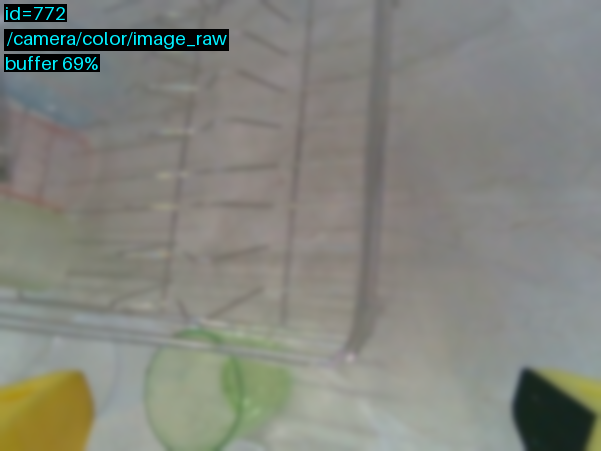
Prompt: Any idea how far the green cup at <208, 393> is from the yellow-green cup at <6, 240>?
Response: 21.1 centimetres

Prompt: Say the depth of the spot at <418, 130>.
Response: 30.8 centimetres

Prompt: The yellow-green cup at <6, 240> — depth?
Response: 35.1 centimetres

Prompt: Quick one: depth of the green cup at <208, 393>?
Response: 33.6 centimetres

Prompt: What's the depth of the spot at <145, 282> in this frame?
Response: 38.9 centimetres

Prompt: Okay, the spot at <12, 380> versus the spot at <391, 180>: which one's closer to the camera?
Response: The spot at <391, 180>

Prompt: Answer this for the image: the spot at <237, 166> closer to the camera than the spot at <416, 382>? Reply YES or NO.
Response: NO

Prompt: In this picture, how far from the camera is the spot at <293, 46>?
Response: 37.1 centimetres

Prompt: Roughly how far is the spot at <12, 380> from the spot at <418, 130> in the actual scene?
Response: 46.8 centimetres

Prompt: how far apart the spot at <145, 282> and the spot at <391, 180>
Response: 23.7 centimetres

